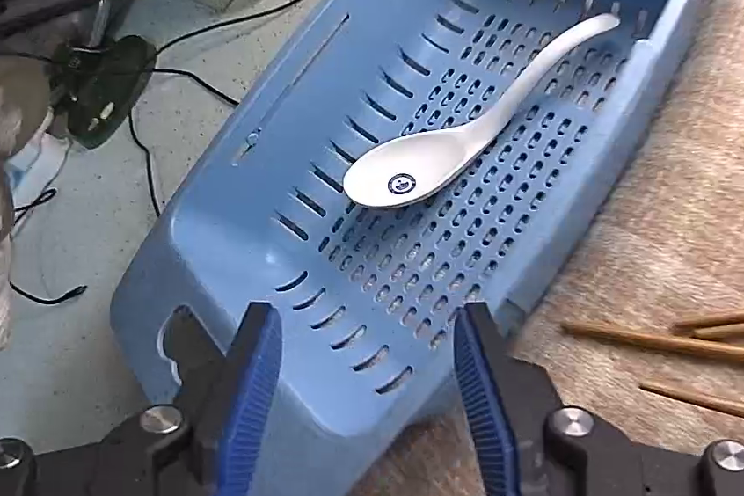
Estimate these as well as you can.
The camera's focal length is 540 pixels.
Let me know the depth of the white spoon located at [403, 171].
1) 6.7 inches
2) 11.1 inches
2
